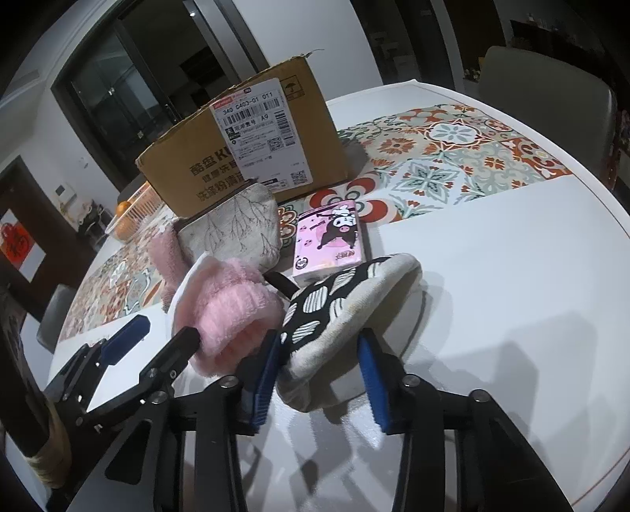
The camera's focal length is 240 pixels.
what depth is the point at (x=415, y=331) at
0.141 m
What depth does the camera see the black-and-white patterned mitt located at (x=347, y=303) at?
0.108 m
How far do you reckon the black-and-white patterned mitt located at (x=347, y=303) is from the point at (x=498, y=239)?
0.141 m
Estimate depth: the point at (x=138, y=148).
1.341 m
